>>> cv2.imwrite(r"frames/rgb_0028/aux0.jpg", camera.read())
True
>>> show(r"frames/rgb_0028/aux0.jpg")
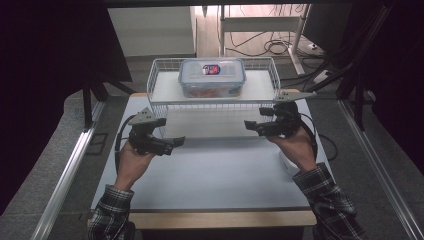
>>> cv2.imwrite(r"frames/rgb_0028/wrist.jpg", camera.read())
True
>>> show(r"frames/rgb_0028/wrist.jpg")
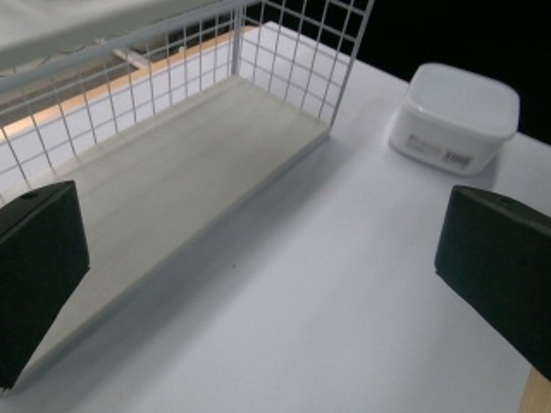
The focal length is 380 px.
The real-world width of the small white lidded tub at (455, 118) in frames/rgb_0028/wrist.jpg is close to 0.108 m.
